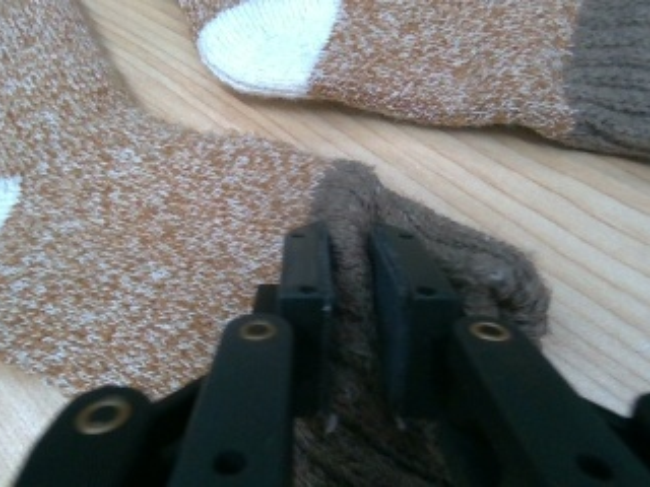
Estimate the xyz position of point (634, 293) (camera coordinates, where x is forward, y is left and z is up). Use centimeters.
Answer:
(11.7, -8.0, -1.3)

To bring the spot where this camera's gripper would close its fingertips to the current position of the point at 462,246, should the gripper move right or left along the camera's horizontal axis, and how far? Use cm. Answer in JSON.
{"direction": "right", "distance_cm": 2.7}

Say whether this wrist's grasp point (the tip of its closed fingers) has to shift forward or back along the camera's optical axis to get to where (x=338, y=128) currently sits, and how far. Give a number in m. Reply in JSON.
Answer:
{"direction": "forward", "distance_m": 0.036}

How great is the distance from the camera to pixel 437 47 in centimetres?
14.9

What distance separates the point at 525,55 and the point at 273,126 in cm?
8.4

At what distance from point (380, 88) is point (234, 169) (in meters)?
0.055

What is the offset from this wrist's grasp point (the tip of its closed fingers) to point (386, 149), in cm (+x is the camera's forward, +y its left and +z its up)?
(3.1, -1.6, 3.7)

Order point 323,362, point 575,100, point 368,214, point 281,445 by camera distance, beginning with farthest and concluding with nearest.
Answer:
point 575,100
point 368,214
point 323,362
point 281,445

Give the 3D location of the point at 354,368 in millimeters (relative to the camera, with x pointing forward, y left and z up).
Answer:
(87, -6, -24)

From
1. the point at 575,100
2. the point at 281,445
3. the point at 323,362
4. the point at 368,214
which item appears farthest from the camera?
the point at 575,100

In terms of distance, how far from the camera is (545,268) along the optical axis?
0.121 metres

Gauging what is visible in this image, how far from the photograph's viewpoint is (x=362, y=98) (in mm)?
140

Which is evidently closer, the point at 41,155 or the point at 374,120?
the point at 41,155

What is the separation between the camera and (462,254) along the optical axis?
0.325 ft

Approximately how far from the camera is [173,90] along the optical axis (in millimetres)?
161

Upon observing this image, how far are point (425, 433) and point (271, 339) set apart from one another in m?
0.037

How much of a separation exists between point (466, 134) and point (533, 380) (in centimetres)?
10.4

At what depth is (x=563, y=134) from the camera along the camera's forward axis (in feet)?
0.439

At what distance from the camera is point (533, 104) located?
0.134 m

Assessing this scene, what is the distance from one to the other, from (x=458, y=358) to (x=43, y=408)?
0.301 feet

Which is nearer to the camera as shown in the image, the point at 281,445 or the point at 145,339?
the point at 281,445

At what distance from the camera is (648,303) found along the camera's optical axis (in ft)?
0.380

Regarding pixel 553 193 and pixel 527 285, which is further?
pixel 553 193

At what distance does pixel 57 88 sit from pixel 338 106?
9.5 cm

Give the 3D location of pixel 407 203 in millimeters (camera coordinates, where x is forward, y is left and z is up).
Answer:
(113, -21, 10)

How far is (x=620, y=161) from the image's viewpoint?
13.9cm

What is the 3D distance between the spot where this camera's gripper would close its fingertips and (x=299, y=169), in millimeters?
29
